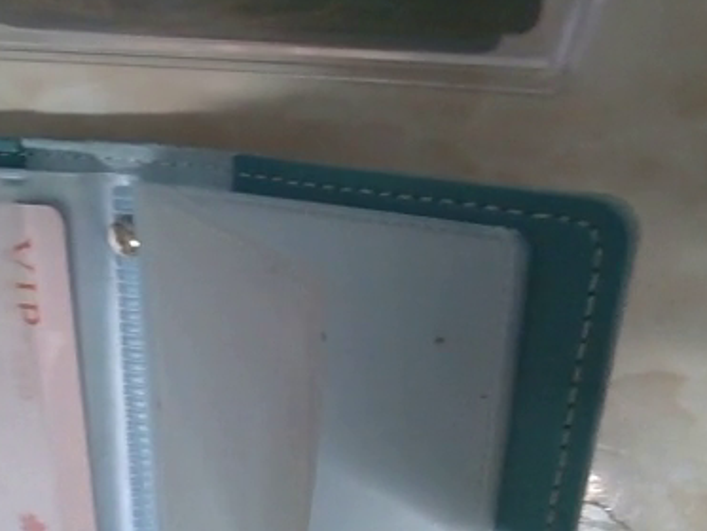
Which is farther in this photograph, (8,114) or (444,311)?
(8,114)

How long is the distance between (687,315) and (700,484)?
3.1cm

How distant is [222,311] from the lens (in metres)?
0.12

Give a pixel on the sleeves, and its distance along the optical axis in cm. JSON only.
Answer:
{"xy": [321, 433], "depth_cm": 12.3}

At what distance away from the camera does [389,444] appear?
4.72 inches

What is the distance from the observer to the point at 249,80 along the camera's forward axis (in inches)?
4.89

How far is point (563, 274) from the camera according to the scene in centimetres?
10.7

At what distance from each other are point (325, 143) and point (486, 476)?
0.06 m

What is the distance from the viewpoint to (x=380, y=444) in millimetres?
120

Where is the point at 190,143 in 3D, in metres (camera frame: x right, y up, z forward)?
(-0.028, 0.021, 0.129)

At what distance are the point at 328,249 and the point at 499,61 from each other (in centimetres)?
3.8

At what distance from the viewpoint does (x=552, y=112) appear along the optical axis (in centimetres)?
11.8

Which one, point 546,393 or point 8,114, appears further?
point 8,114

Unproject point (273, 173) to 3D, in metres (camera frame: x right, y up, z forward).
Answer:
(-0.012, 0.014, 0.116)

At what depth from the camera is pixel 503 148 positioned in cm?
12.1

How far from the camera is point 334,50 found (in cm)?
12.1

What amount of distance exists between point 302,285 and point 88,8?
5.8cm
